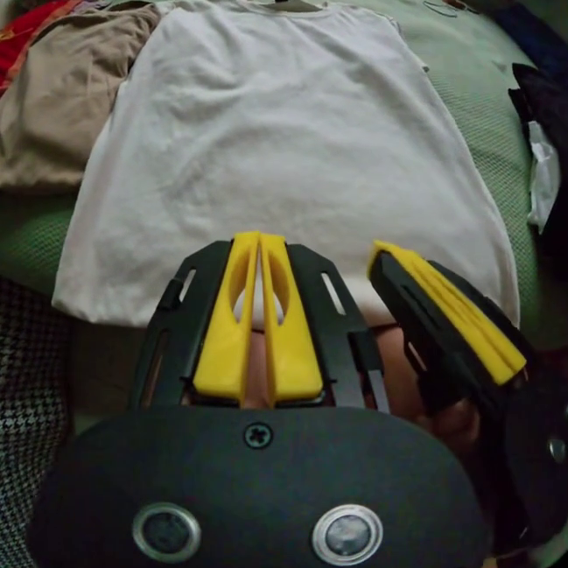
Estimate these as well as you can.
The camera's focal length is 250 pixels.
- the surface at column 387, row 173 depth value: 26.7 centimetres
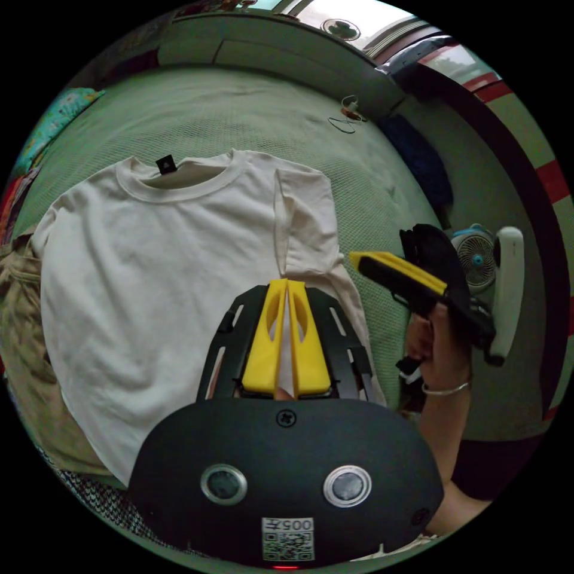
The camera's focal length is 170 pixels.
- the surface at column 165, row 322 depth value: 17.6 centimetres
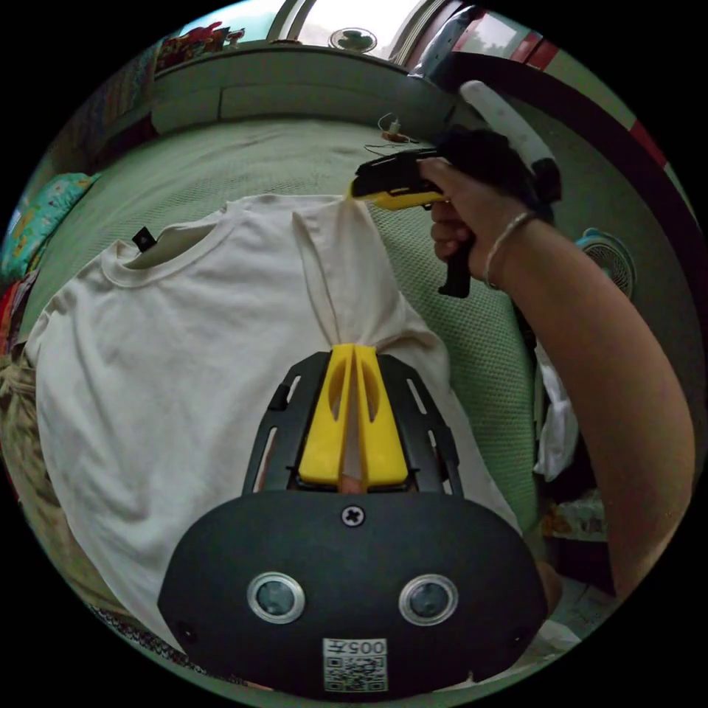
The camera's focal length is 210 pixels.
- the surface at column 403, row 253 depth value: 28.0 centimetres
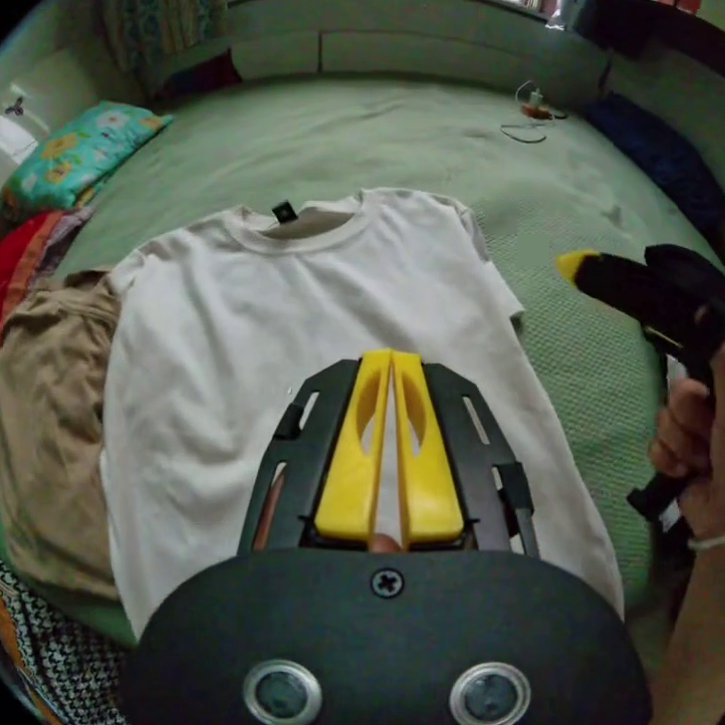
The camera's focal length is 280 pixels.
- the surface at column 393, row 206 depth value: 38.5 centimetres
